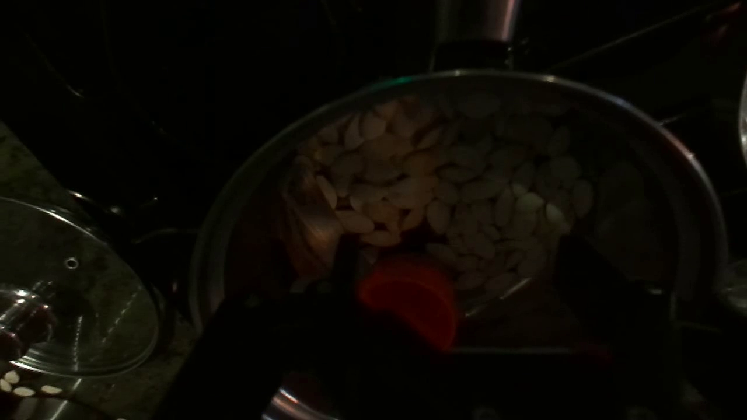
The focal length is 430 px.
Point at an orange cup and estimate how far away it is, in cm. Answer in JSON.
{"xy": [408, 291], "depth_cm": 21.5}
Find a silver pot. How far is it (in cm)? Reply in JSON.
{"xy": [688, 158], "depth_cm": 11.7}
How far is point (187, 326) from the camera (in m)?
0.376
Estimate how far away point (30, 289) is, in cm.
32.1
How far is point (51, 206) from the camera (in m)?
0.298
